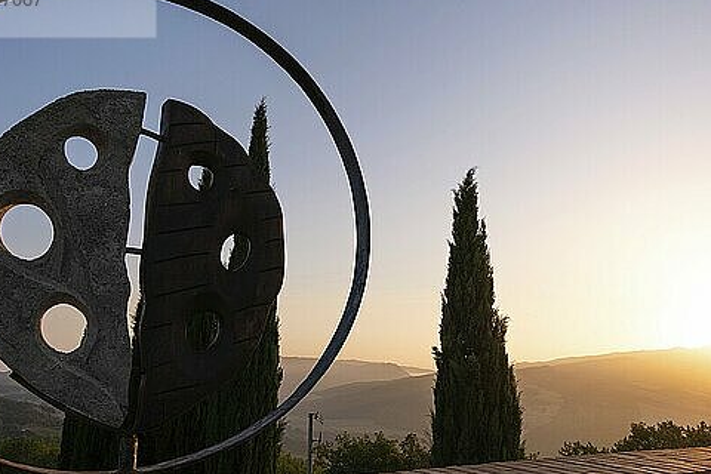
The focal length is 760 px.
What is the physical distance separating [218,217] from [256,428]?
90cm

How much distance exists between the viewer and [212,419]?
7270mm

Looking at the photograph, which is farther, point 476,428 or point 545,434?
point 545,434

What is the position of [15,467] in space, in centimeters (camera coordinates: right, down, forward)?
(-124, 84, 284)

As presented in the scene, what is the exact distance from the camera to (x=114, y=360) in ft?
9.51

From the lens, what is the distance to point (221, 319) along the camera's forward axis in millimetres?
3107

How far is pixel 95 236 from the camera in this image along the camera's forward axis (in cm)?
293

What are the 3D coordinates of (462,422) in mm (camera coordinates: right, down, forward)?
(1307, 2259, 9268)

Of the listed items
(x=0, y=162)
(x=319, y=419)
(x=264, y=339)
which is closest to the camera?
(x=0, y=162)

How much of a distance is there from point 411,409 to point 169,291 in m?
28.3

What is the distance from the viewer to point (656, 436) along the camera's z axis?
31.2 feet

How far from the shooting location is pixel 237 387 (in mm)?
7459

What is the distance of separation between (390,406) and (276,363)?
23.9m

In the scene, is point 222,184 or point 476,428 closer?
point 222,184

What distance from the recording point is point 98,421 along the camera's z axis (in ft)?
9.33

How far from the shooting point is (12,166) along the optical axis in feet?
9.36

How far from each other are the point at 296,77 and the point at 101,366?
1.54 meters

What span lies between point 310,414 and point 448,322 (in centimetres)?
376

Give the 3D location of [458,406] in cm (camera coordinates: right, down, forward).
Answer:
(126, 208, 934)

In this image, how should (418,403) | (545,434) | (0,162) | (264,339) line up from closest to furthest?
(0,162) < (264,339) < (545,434) < (418,403)

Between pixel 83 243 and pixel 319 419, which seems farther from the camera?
pixel 319 419

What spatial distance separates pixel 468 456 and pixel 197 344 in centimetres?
395

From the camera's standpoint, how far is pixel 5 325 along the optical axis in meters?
2.76
